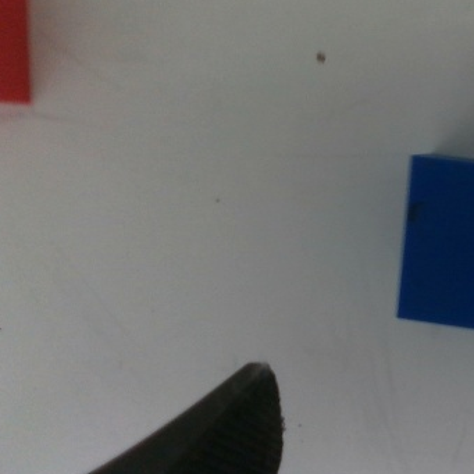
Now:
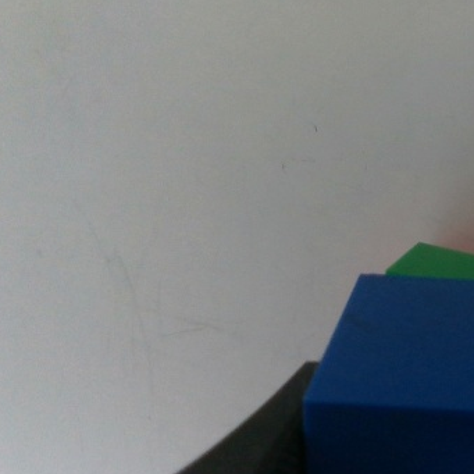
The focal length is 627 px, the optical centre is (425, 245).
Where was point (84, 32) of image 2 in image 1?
out of view
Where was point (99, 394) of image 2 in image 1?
out of view
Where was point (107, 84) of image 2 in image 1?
out of view
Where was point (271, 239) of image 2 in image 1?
out of view
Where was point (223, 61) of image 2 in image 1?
out of view
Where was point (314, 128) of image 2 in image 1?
out of view
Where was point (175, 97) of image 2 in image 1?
out of view
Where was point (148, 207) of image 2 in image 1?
out of view
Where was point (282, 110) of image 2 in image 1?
out of view
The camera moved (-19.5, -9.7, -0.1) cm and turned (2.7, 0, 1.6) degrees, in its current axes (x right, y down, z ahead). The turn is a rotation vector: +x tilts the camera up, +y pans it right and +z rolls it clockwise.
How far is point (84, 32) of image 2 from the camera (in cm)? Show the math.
In image 1: out of view, so can't triangulate
Depth ≈ 24.3 cm
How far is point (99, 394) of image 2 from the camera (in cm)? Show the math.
In image 1: out of view, so can't triangulate
Depth ≈ 25.5 cm
